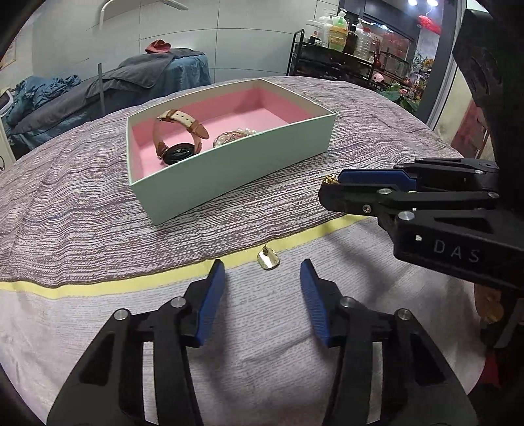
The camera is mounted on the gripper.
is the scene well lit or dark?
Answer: well lit
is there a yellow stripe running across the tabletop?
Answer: yes, there is
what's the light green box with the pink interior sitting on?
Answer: a table with a grey streaky covering
How much distance separates the camera from the object at x=269, y=261 in centimetres? Leave out the unit.
Answer: 13.4
I'm about to grab the object at x=269, y=261. How wide is it in centimetres? Leave out the unit.
Answer: 1.4
